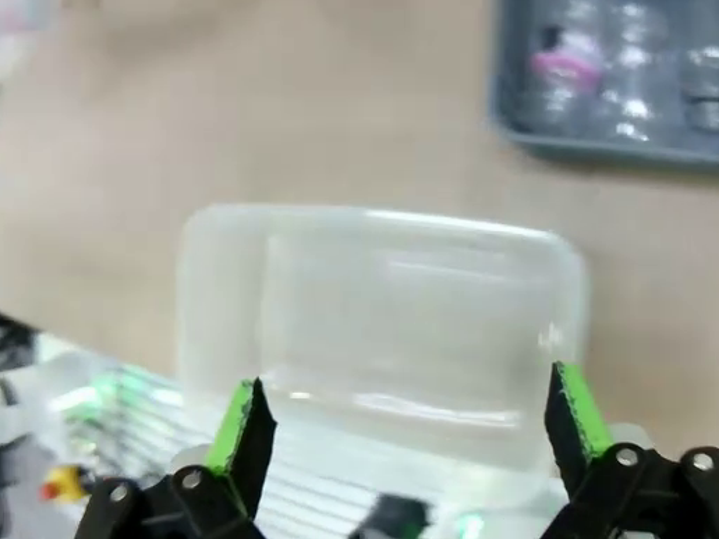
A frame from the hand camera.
Input: Would you say the spot at (548,71) sits under 700 mm away from the camera? (yes/no)
Output: Yes
Input: Would you say the spot at (17,248) sits under 400 mm away from the camera? (yes/no)
Output: No
Input: Would you say the spot at (131,436) sits under 500 mm away from the camera? (yes/no)
Output: No
Input: Would you say the spot at (585,229) sits under 710 mm away from the camera? (yes/no)
Output: Yes
Input: Would you say the spot at (2,379) sits under 400 mm away from the camera? (yes/no)
Output: No
